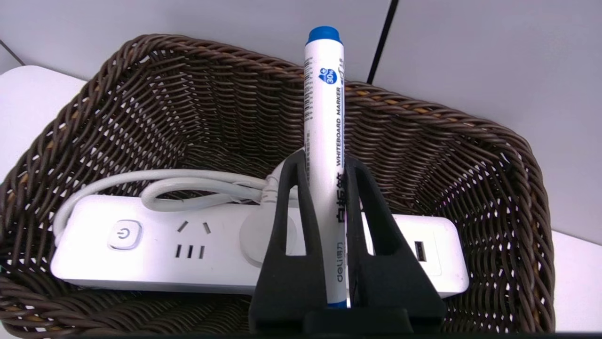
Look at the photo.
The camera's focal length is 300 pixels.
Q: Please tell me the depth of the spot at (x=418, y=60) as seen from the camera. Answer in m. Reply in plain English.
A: The spot at (x=418, y=60) appears at a camera distance of 0.184 meters.
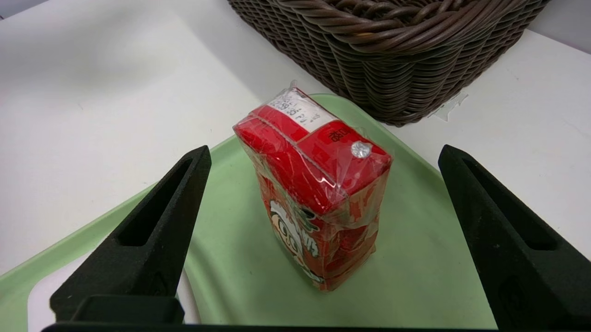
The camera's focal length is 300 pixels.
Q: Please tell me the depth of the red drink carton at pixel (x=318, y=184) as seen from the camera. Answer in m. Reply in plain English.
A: The red drink carton at pixel (x=318, y=184) appears at a camera distance of 0.084 meters.
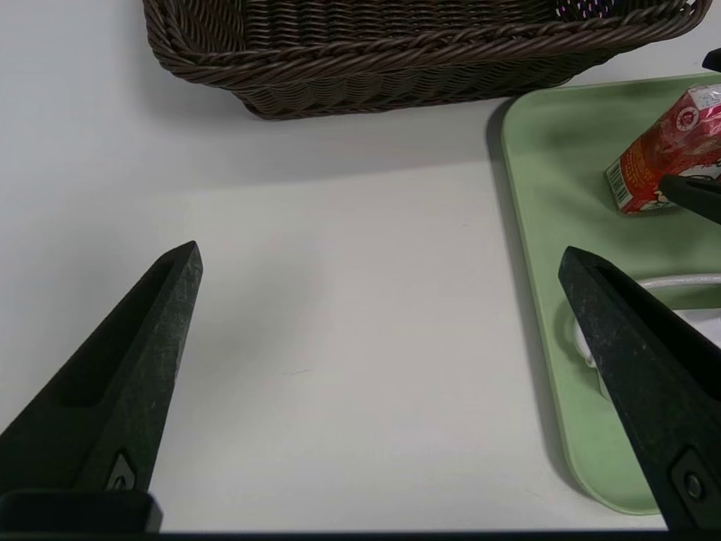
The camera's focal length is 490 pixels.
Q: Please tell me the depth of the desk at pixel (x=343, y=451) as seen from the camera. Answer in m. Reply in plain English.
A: The desk at pixel (x=343, y=451) appears at a camera distance of 0.283 meters.
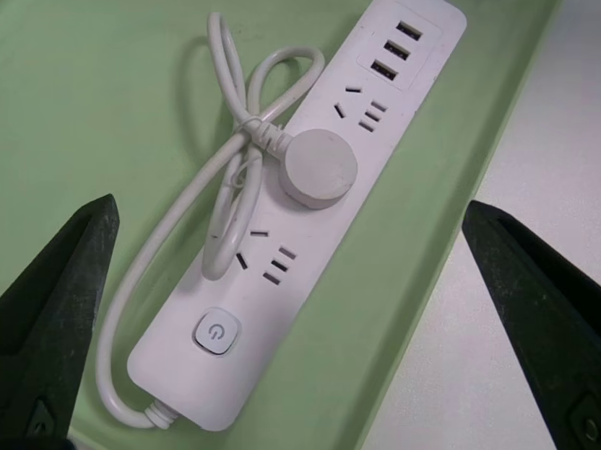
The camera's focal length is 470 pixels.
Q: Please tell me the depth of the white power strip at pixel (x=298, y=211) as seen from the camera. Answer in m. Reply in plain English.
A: The white power strip at pixel (x=298, y=211) appears at a camera distance of 0.200 meters.
